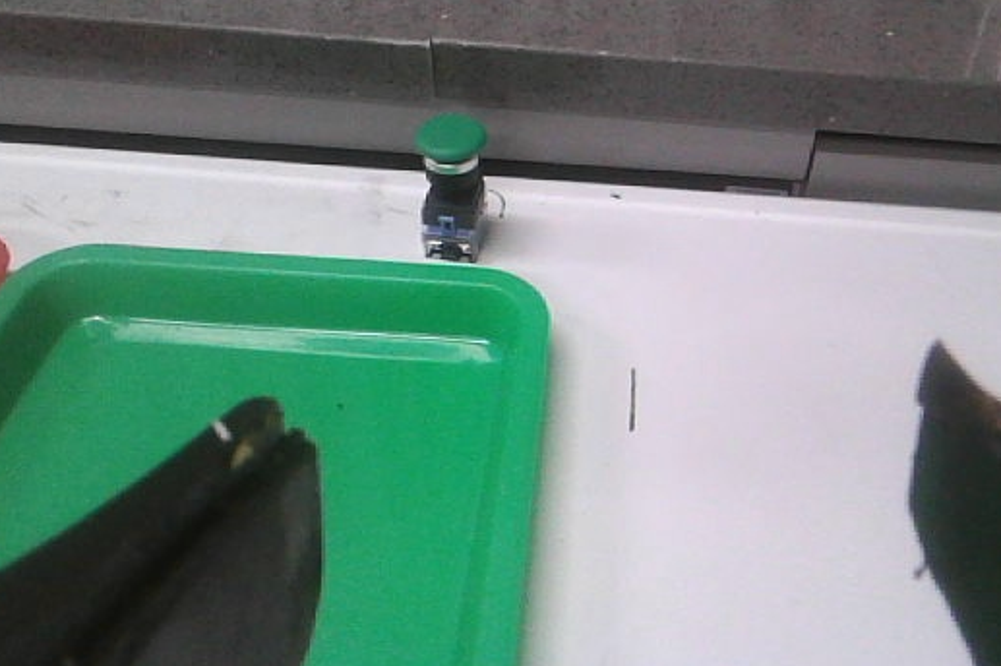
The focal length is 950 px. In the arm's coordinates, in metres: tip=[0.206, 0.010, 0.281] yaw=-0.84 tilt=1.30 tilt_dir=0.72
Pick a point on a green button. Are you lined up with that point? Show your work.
Green button: pixel (450, 138)
Where the gripper would land if lowered straight down: below the picture
Error right in the picture ≈ -0.075 m
Error up in the picture ≈ 0.342 m
Picture right, in the arm's axes = (cos(yaw), sin(yaw)) = (cos(-0.84), sin(-0.84)) = (0.667, -0.745)
Picture up, in the arm's axes = (-sin(yaw), cos(yaw)) = (0.745, 0.667)
Move = error right * picture right + error up * picture up = -0.075 * (0.667, -0.745) + 0.342 * (0.745, 0.667) = (0.205, 0.284) m
Target = tip + move = (0.206, 0.010) + (0.205, 0.284) = (0.411, 0.294) m
Length of the move = sqrt(0.205^2 + 0.284^2) = 0.350 m
Lined up (within 0.02 m)? 0.350 >= 0.02, so no
